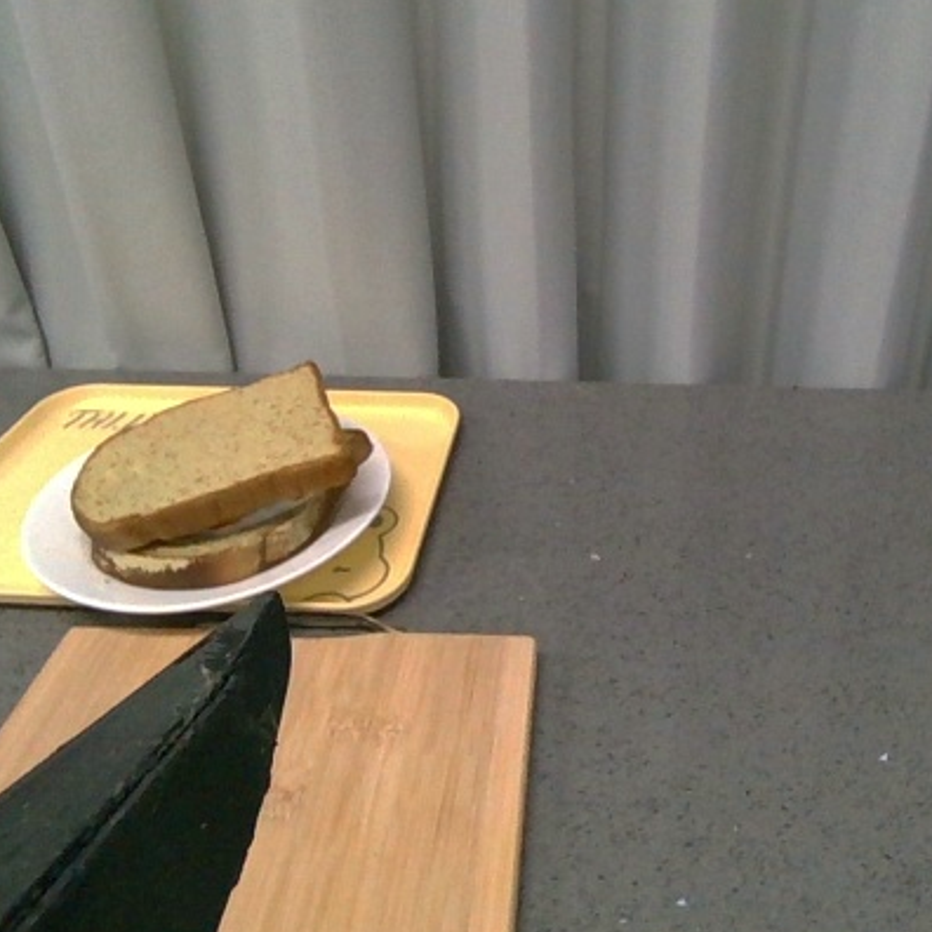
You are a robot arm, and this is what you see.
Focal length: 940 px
lateral correction for the slice @ (234, 453): left
fingertip advance needed to reach the slice @ (234, 453) (centimetres): 34.9
